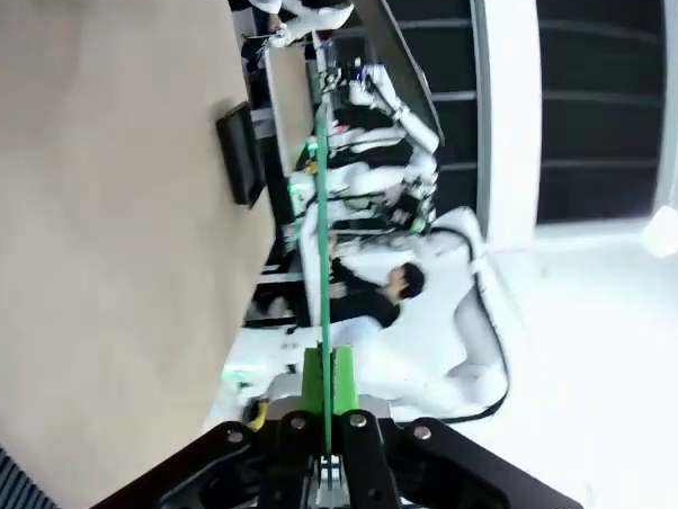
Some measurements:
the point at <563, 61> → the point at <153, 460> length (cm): 521.3
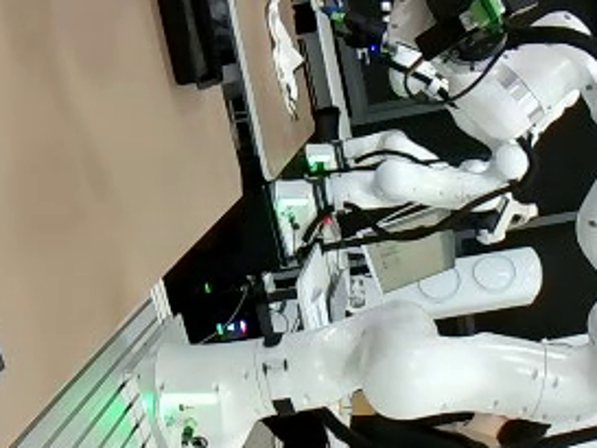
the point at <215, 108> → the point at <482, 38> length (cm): 43.1
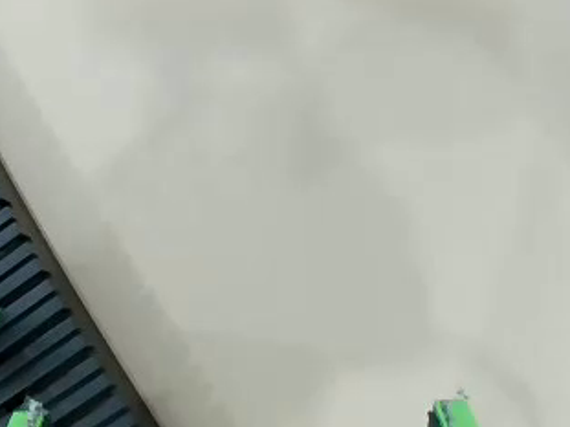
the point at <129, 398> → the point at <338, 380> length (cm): 7.5
